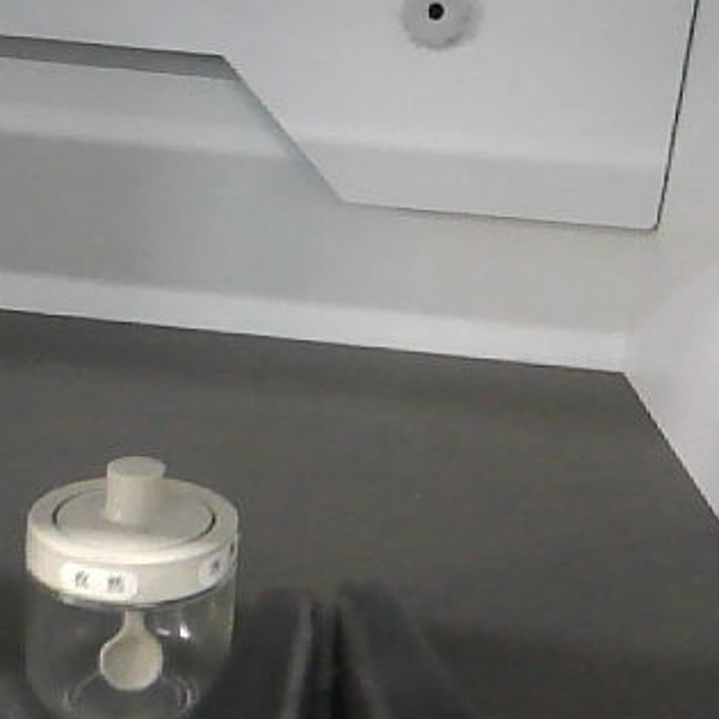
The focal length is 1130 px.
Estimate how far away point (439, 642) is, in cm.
52.8
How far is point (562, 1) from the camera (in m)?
0.88
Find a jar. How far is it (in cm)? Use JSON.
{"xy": [128, 548], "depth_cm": 40.6}
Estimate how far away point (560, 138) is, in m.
0.91
